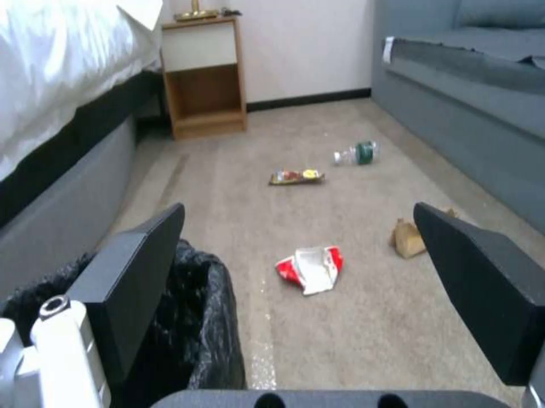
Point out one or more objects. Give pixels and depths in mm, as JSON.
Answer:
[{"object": "green label", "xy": [360, 154], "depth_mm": 1088}, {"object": "flat snack wrapper", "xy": [297, 177], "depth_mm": 1036}, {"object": "red-and-white wrapper", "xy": [311, 268], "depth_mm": 652}]

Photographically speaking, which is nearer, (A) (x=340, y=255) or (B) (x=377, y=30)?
(A) (x=340, y=255)

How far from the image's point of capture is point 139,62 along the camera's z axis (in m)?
1.169

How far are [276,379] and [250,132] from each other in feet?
3.800

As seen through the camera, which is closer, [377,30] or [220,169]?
[220,169]

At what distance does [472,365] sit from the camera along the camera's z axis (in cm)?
47.4

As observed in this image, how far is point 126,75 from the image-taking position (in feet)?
3.453

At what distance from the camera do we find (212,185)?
108.0 centimetres

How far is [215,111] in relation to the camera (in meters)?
1.615

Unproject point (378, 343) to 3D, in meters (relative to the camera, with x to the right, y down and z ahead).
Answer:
(0.197, 0.194, 0.522)

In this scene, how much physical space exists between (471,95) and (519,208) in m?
0.296

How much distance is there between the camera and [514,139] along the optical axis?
2.405 feet

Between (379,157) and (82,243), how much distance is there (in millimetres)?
1063

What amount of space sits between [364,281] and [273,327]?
228 millimetres

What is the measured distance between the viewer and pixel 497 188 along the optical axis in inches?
32.41

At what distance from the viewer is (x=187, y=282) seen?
11.51 inches

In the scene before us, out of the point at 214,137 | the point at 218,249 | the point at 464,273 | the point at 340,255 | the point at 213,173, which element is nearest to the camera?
the point at 464,273

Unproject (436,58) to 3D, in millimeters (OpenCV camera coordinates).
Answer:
(612, -417, 1037)
